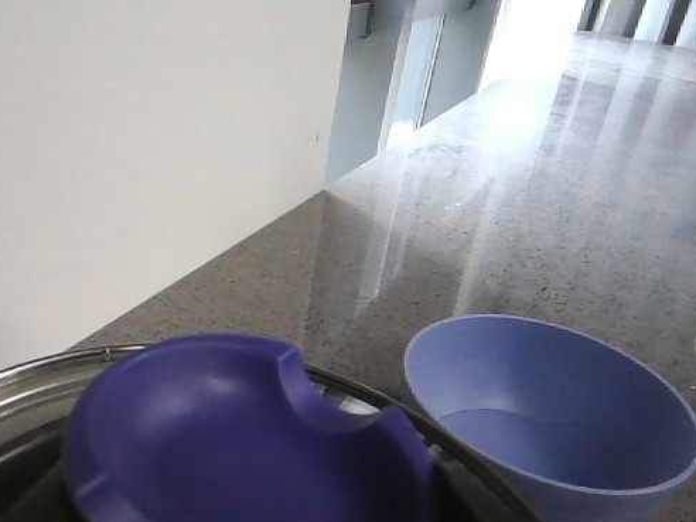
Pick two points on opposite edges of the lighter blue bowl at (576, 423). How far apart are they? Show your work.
True span ≈ 14.8 cm
Opposite edges: (460, 317), (660, 503)
Span in pixels = √((660 - 460)² + (503 - 317)²) = 273 px
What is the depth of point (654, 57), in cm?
176.7
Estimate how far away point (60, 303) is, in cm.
43.9
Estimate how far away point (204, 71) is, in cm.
48.9
